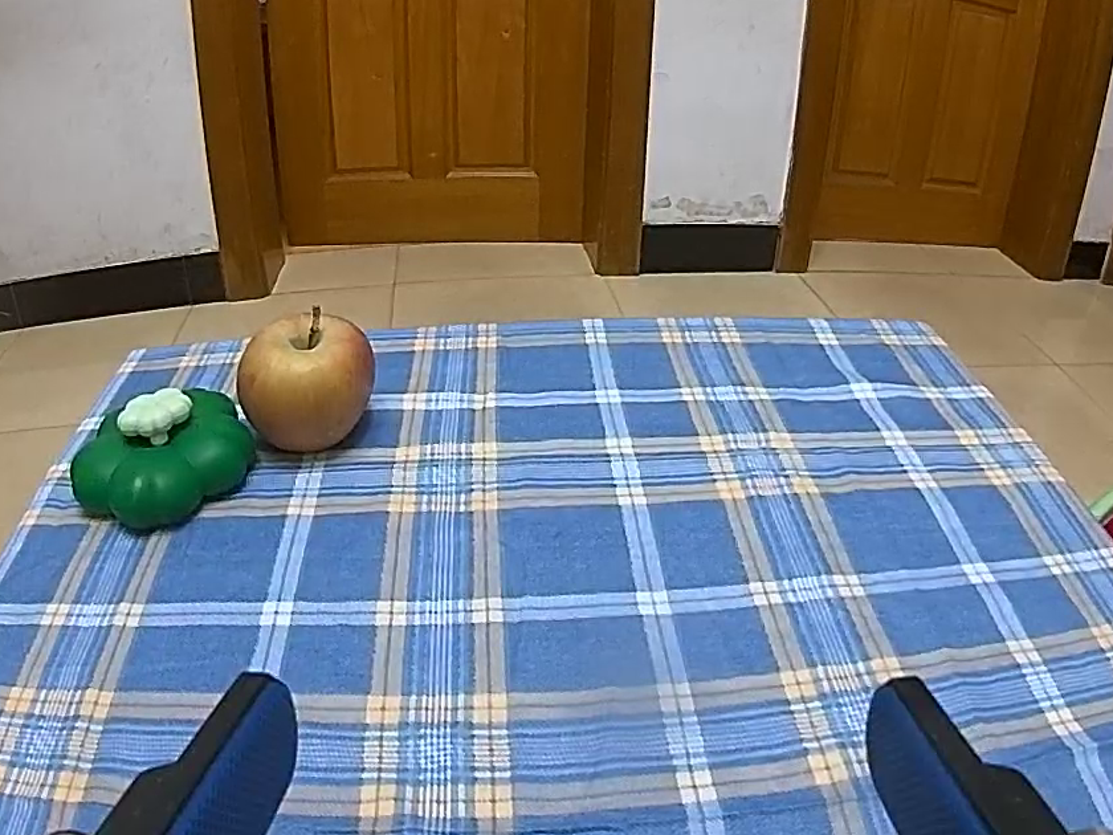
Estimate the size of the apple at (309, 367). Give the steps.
Physical size ≈ 6.9 cm
Endpoints: (274, 446), (333, 317)
Apparent size = √((333 − 274)² + (446 − 317)²) = 142 px
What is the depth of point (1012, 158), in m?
2.10
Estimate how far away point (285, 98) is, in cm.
177.0
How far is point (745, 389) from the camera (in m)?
0.45
